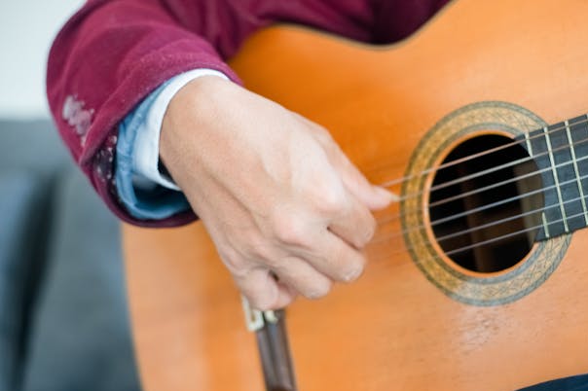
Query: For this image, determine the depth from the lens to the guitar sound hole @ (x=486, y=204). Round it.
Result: Around 74 centimetres
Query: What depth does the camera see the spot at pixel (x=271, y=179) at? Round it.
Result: Around 66 centimetres
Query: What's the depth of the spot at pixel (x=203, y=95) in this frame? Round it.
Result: Around 68 centimetres
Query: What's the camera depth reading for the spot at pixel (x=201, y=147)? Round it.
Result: Around 68 centimetres
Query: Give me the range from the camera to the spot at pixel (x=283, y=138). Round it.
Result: Around 66 centimetres
